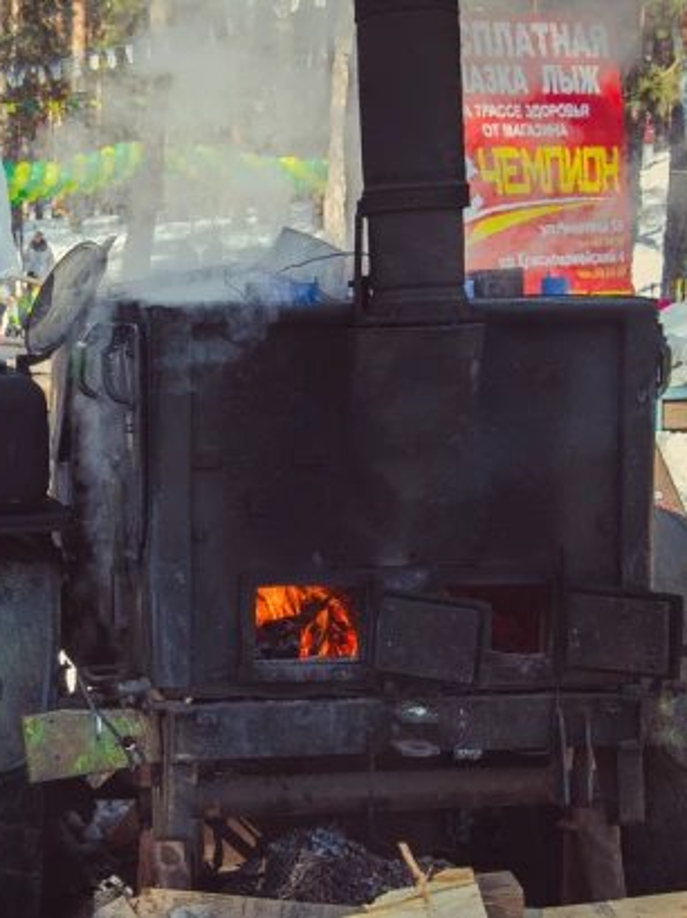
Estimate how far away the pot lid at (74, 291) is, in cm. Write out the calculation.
Endpoints: (111, 237), (34, 358)
Real span ≈ 41.7 cm
Span in the image = √((111 − 34)² + (358 − 237)²) = 143 px
Focal length ≈ 1580 px
Distance from the camera = focal length × real span ÷ span in the image = 1580 × 41.7 ÷ 143 = 460.7 cm
